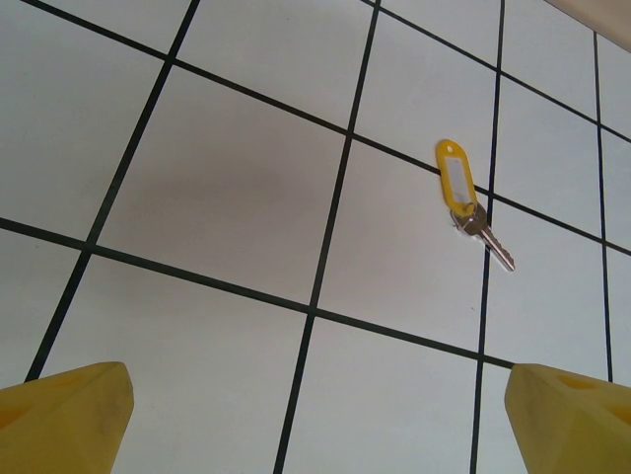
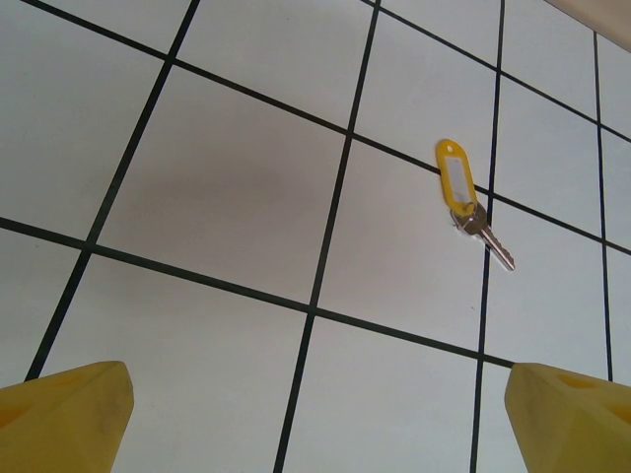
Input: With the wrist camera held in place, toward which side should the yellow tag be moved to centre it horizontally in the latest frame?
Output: left
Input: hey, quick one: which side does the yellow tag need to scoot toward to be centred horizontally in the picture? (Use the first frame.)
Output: left
